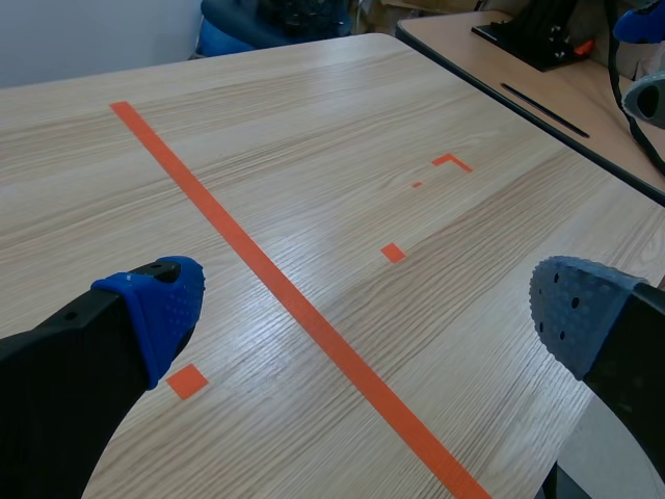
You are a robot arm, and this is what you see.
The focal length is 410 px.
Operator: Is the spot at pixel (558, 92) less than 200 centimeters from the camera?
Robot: yes
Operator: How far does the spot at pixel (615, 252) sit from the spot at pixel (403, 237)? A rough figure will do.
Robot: approx. 27 centimeters
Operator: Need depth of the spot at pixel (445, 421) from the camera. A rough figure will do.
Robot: approx. 30 centimeters
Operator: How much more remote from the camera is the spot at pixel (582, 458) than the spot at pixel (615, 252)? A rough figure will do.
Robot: approx. 54 centimeters
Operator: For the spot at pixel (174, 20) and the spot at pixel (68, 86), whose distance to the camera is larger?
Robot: the spot at pixel (174, 20)
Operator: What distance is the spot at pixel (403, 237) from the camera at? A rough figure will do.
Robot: approx. 41 centimeters
